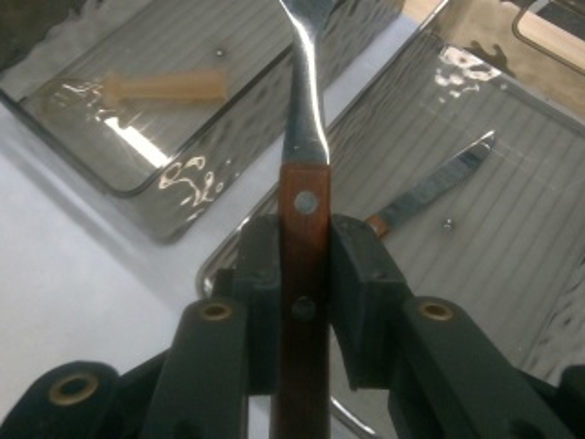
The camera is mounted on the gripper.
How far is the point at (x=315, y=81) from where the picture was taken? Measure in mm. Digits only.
92
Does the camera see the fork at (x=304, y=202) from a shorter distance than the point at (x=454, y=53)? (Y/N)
Y
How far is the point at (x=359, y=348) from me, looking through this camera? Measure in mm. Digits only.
72
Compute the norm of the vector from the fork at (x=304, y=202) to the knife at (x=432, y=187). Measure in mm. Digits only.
192
